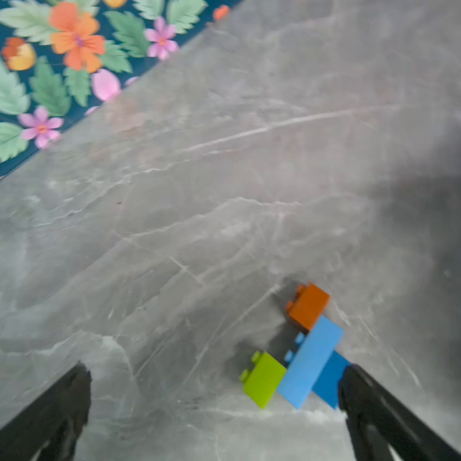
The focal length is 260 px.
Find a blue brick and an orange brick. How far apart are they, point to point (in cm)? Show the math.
Blue brick: pixel (322, 338), depth ≈ 19.5 cm
Orange brick: pixel (305, 309), depth ≈ 20.7 cm
Gap in the image plane ≈ 2.0 cm
Depth gap = 20.7 − 19.5 = 1.2 cm
Straight-line distance = √(gap in the image plane² + depth gap²) = √(2.0² + 1.2²) = 2.3 cm
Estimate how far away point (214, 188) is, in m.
0.311
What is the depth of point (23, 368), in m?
0.265
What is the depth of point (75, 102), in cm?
42.1
